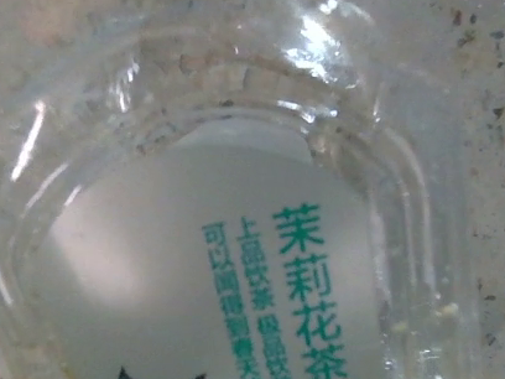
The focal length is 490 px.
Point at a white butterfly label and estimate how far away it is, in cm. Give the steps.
Location: (250, 359)
Edge pixels: (73, 371), (380, 334)
Apparent size = √((380 − 73)² + (371 − 334)²) = 309 px
Real size ≈ 3.1 cm
Depth = focal length × real size ÷ apparent size = 490 × 3.1 ÷ 309 = 4.9 cm
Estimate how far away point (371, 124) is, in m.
0.096
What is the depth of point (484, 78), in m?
0.094
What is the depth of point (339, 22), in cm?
9.0
